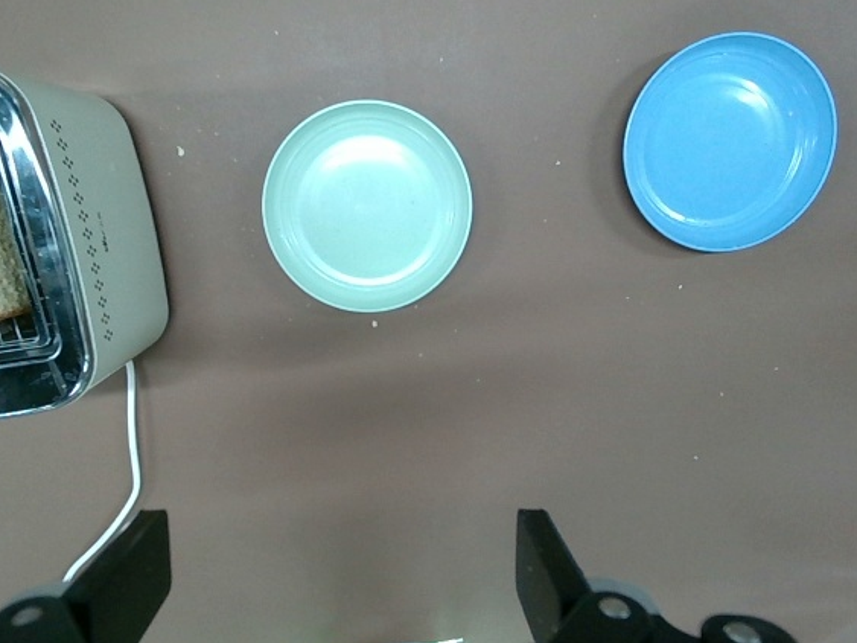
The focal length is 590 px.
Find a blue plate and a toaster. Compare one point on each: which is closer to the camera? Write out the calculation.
Blue plate: pixel (731, 139), depth: about 55.8 cm
Toaster: pixel (54, 143), depth: about 41.5 cm
Depths: 41.5 < 55.8
Closer to the camera: toaster
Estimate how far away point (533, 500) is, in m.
0.65
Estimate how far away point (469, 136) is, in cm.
56.6
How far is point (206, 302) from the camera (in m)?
0.60
